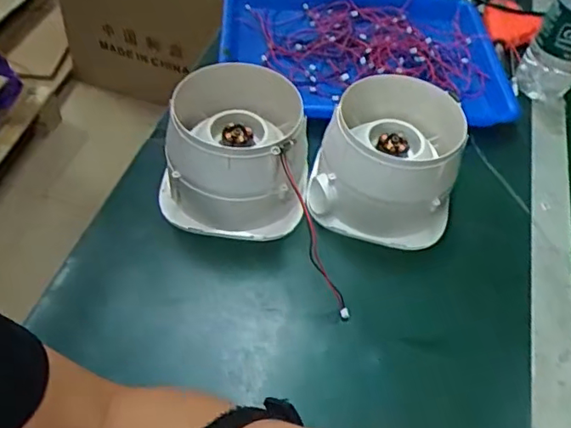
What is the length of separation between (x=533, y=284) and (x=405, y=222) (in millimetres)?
126

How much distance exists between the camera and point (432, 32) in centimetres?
71.9

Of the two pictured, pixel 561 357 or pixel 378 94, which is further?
pixel 378 94

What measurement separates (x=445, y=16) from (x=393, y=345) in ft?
1.575

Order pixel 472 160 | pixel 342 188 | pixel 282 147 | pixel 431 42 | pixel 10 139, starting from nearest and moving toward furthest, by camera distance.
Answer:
1. pixel 282 147
2. pixel 342 188
3. pixel 472 160
4. pixel 431 42
5. pixel 10 139

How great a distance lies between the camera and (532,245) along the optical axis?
1.734 ft

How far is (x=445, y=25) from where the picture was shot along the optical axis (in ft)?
2.412

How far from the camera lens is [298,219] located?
19.95 inches

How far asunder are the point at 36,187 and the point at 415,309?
1.205m

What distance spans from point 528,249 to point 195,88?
0.349m

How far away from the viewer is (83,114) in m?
1.555

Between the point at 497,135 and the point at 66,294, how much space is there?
475 millimetres

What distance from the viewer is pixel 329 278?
0.480m

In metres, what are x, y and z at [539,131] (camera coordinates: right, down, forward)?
(0.283, -0.092, 0.627)

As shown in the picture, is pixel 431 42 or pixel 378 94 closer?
pixel 378 94

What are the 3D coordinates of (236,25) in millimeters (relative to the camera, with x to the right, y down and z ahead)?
(-60, -233, 695)

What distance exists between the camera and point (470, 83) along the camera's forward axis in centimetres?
67.6

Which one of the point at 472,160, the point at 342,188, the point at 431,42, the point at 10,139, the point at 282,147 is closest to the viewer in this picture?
the point at 282,147

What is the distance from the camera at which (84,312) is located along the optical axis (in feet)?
1.490

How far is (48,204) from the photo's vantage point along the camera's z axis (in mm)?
1416

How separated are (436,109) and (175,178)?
0.820ft

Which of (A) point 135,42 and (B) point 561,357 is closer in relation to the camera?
(B) point 561,357

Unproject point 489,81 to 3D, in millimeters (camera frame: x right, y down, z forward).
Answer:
(247, -160, 680)
